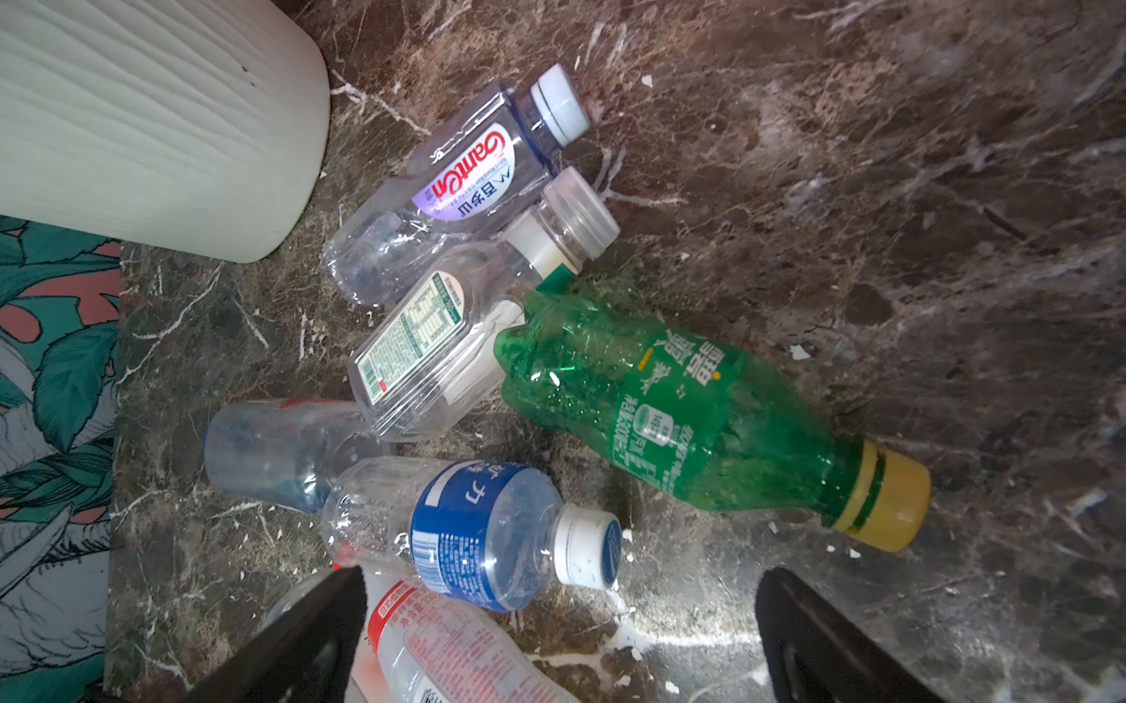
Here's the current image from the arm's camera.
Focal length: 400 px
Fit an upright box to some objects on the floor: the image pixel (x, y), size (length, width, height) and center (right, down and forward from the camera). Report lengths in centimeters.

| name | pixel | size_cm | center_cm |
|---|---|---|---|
| green plastic bottle | [711, 425] | [15.4, 5.4, 6.2] | [5.1, 2.2, 16.5] |

